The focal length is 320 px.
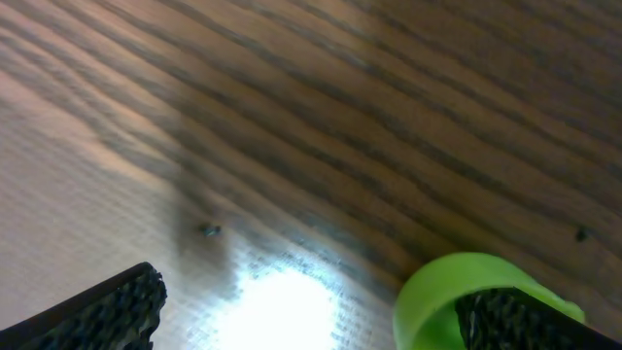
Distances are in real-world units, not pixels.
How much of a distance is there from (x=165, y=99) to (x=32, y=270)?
8.3cm

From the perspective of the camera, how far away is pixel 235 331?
11.2 cm

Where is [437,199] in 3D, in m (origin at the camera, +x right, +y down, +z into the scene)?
(0.039, 0.008, 0.099)

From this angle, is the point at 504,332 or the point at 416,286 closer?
the point at 504,332

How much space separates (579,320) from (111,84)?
0.168 m

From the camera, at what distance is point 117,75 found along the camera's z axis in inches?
3.98

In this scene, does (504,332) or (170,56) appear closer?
(504,332)

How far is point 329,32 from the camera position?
94 millimetres

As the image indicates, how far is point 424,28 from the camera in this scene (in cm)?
9.1

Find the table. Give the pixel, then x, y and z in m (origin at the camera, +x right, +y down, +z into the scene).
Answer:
[321,311], at (0.003, 0.047, 0.108)

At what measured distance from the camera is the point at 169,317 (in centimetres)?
11.3

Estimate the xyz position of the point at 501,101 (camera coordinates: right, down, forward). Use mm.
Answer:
(55, -22, 93)

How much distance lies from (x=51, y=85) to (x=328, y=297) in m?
0.116

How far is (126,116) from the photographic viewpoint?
103mm

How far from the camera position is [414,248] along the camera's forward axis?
4.00 inches

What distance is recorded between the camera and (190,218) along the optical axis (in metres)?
0.107

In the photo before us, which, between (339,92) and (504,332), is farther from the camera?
(339,92)

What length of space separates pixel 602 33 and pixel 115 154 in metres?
0.152
